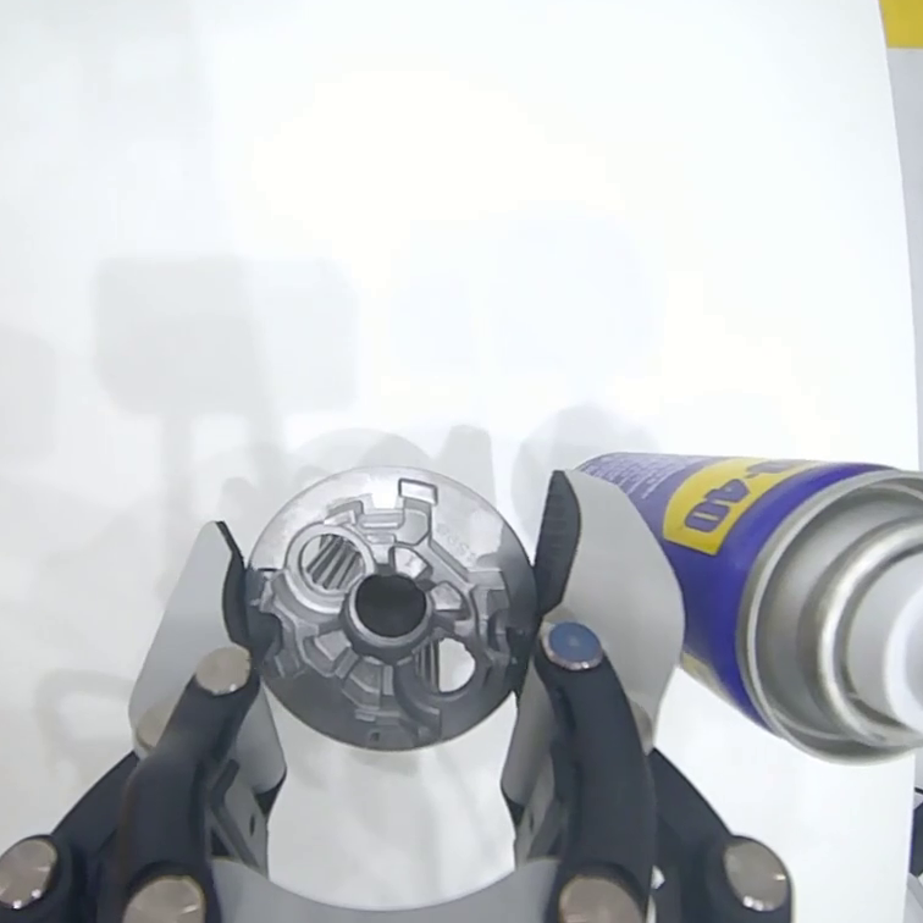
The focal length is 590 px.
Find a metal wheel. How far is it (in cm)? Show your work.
Pixel: (381, 630)
Edge pixels: (391, 468), (391, 749)
Span in the image = 749 − 468 = 281 px
Real span ≈ 5.1 cm
Depth = focal length × real span / span in the image = 590 × 5.1 / 281 = 10.7 cm
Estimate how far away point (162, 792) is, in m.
0.068
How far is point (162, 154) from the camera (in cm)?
15.5
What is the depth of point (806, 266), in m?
0.168
